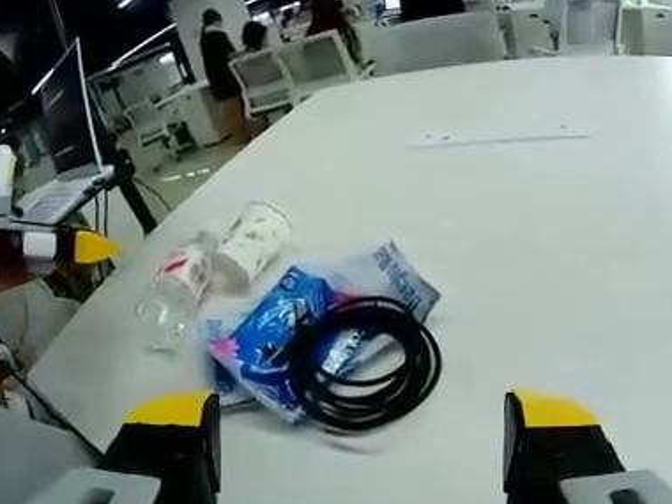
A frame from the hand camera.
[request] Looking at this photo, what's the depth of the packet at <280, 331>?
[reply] It's about 31.9 cm away.
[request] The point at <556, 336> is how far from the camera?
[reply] It's roughly 24.3 cm from the lens.
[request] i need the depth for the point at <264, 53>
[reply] 262.3 cm or so.
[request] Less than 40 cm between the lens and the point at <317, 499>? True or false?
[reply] true
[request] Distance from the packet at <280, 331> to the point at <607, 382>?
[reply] Close to 26.5 cm.
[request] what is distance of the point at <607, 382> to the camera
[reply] Roughly 19.6 cm from the viewpoint.
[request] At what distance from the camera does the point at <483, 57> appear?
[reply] It's roughly 103.7 cm from the lens.
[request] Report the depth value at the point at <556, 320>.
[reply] Roughly 25.4 cm.
